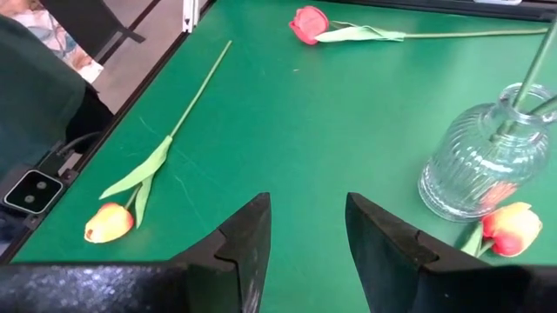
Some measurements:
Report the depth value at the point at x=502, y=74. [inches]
The point at x=502, y=74 has a depth from the camera of 12.4 in.

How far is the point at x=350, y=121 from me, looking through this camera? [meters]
The depth of the point at x=350, y=121 is 0.322 m.

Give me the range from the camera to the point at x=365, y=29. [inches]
The z-distance from the camera to the point at x=365, y=29 is 14.5 in.

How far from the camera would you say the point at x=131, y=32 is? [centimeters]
In this image, the depth of the point at x=131, y=32 is roughly 207.4 cm.

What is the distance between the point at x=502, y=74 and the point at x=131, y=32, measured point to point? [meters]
A string stretched from the point at x=502, y=74 to the point at x=131, y=32 would measure 2.383 m.

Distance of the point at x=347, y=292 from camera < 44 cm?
yes

